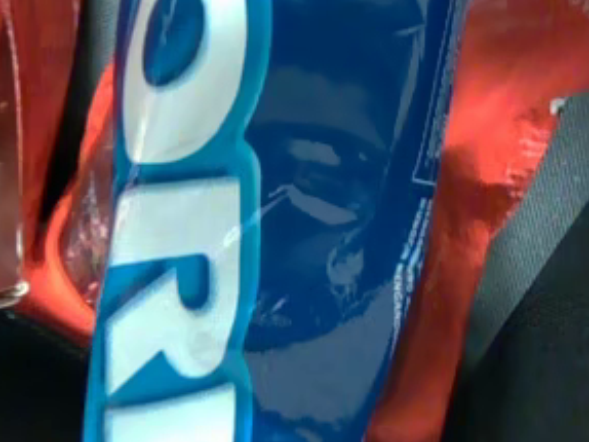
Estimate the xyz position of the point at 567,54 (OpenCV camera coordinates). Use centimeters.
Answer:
(4.2, -2.6, 10.9)

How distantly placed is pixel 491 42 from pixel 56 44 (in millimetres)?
78

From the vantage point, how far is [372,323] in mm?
71

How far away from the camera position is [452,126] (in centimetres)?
11.7

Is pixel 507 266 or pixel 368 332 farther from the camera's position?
pixel 507 266

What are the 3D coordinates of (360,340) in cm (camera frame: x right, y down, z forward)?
(0.7, 1.3, 7.1)

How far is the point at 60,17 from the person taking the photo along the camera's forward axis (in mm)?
126

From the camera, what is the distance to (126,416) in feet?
0.22

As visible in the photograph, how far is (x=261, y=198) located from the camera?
66mm

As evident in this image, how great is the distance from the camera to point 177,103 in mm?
65

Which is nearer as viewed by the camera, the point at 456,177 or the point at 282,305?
the point at 282,305

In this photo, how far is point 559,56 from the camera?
10.9 centimetres

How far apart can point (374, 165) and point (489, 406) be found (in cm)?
10.3

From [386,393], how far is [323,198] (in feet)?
0.27

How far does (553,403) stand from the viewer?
13.0 centimetres

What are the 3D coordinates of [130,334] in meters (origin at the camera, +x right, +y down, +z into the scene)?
(-0.017, 0.011, 0.066)

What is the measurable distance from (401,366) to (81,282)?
0.220 ft

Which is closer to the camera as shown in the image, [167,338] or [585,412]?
[167,338]

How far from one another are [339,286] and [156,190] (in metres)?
0.02

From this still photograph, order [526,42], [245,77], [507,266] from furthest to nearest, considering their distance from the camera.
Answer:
1. [507,266]
2. [526,42]
3. [245,77]

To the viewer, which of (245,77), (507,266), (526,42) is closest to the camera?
(245,77)

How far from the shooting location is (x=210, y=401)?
66 mm
